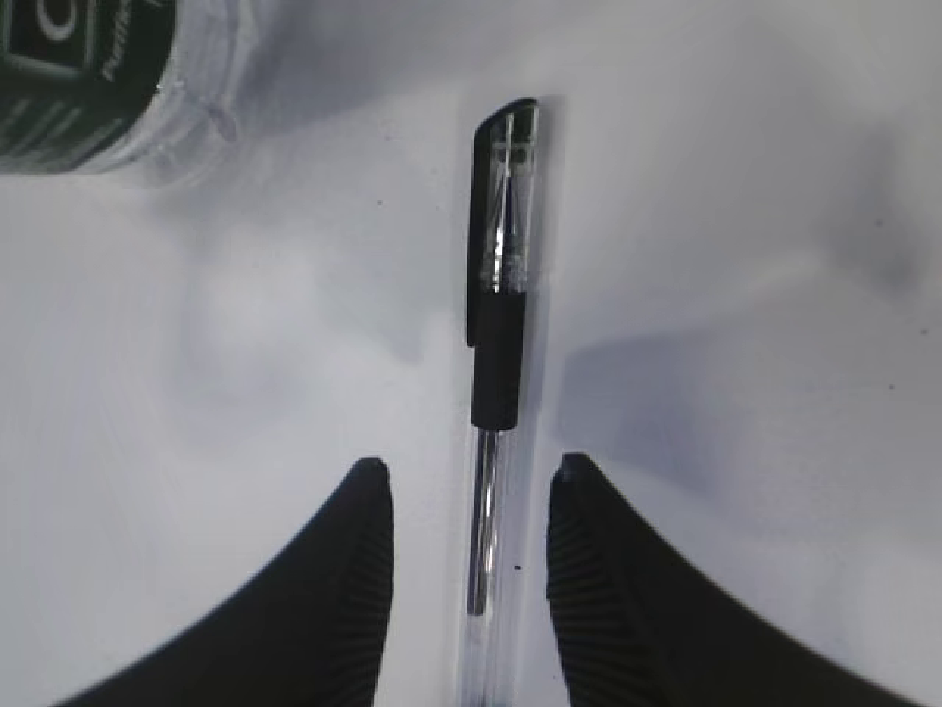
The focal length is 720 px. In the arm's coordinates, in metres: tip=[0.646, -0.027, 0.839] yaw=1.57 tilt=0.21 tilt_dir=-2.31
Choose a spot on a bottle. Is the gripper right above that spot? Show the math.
Bottle: pixel (115, 84)
Where the gripper would land: (488, 399)
Gap right in the picture ≈ -0.059 m
Gap up in the picture ≈ 0.063 m
Picture right, in the arm's axes = (cos(yaw), sin(yaw)) = (cos(1.57), sin(1.57)) = (0.001, 1.000)
Picture up, in the arm's axes = (-sin(yaw), cos(yaw)) = (-1.000, 0.001)
Move = gap right × picture right + gap up × picture up = -0.059 × (0.001, 1.000) + 0.063 × (-1.000, 0.001) = (-0.063, -0.059) m
Target = tip + move = (0.646, -0.027) + (-0.063, -0.059) = (0.583, -0.086) m
Length of the move = √((-0.063)² + (-0.059)²) = 0.086 m
Lined up (within 0.02 m)? 0.086 ≥ 0.02, so no
